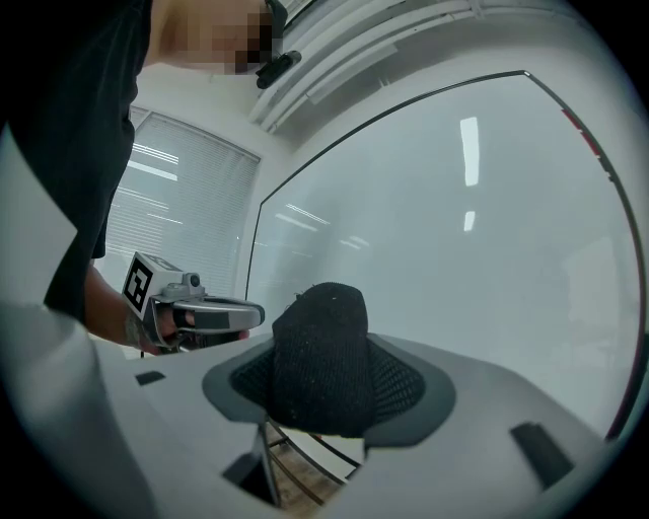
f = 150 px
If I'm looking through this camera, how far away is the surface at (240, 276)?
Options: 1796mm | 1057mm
1057mm
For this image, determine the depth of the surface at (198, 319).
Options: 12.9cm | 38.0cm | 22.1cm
12.9cm
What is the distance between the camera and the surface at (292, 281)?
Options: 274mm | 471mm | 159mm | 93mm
471mm
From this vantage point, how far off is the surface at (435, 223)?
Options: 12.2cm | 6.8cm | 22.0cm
22.0cm
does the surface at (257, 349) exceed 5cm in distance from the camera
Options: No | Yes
Yes
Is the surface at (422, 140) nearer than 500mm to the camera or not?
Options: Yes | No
Yes
